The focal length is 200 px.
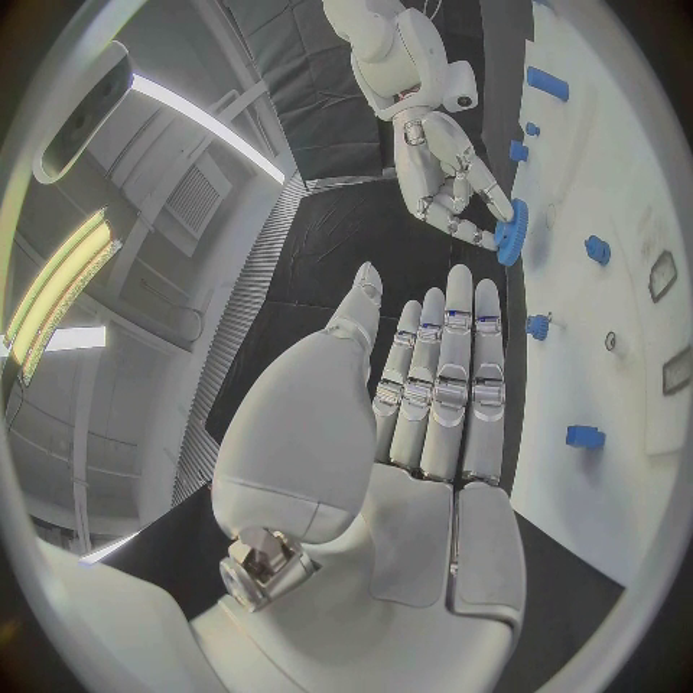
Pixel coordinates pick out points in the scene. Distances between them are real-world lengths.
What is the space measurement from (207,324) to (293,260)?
1056 millimetres

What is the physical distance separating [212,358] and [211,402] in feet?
1.006

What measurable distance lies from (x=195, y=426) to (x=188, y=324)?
825 mm

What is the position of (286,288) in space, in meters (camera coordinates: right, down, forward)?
(-0.394, -0.304, 1.160)

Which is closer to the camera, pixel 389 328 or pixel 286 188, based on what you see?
pixel 389 328

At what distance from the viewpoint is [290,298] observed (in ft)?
3.675

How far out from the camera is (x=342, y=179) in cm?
122.7

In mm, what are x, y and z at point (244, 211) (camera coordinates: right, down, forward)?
(-1175, -1229, 1809)

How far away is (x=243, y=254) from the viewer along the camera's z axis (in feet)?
5.551

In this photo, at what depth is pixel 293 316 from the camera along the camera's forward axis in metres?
1.079

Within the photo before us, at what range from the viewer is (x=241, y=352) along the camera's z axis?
1.150m

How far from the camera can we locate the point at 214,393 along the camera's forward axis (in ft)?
4.057

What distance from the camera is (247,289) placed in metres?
1.419

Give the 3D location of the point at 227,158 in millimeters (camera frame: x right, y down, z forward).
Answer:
(-1409, -1757, 1595)

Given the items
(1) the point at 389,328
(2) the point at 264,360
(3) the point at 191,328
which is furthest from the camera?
(3) the point at 191,328

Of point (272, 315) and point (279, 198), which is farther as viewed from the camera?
point (279, 198)

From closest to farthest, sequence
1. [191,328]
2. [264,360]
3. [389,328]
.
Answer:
[389,328] < [264,360] < [191,328]

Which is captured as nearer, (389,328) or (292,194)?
(389,328)

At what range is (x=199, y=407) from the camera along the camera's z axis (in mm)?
1260

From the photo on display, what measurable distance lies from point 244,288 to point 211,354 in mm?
526

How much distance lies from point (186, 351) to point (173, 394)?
344 mm

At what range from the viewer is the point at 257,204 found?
1838 millimetres

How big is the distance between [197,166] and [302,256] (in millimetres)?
1674
